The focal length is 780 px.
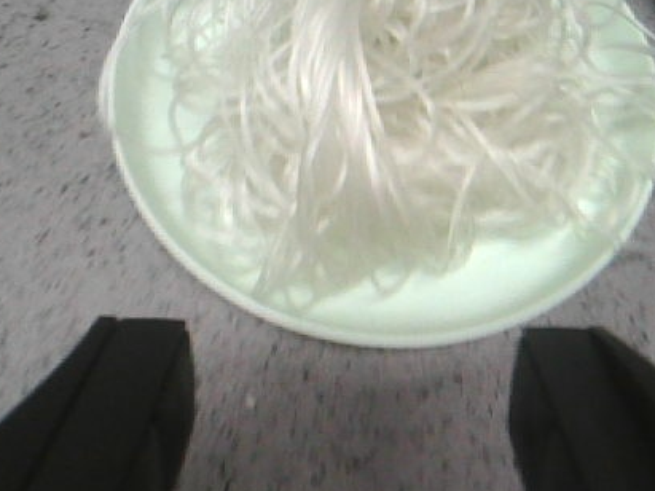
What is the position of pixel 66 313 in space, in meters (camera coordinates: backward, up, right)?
(-0.244, -0.020, -0.079)

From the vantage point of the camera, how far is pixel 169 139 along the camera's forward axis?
25.9 cm

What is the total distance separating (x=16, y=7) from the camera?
29.2 centimetres

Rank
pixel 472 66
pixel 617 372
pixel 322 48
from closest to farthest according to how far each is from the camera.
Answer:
pixel 617 372 < pixel 322 48 < pixel 472 66

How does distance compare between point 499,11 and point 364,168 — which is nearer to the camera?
point 364,168

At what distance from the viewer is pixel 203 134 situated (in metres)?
0.258

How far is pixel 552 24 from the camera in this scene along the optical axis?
0.792 ft

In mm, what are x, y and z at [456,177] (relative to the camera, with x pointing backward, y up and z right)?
(-226, 20, 38)

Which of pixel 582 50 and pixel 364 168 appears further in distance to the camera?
pixel 582 50

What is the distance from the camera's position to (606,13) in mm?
273

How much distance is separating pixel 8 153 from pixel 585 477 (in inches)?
9.18

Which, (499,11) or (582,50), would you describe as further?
(582,50)

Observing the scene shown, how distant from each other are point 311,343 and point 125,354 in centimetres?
14.1

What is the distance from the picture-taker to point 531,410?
0.338ft

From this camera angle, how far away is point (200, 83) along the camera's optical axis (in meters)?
0.271

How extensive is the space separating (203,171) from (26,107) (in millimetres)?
69

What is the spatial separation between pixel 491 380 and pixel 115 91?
14.9 cm

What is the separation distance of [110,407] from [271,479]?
5.56 inches

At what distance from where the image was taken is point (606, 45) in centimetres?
27.1

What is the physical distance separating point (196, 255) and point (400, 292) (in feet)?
0.204

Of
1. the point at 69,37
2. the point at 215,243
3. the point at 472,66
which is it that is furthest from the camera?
the point at 69,37

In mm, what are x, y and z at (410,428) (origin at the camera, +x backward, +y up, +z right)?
(-231, -53, 24)

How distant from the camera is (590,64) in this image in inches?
10.63
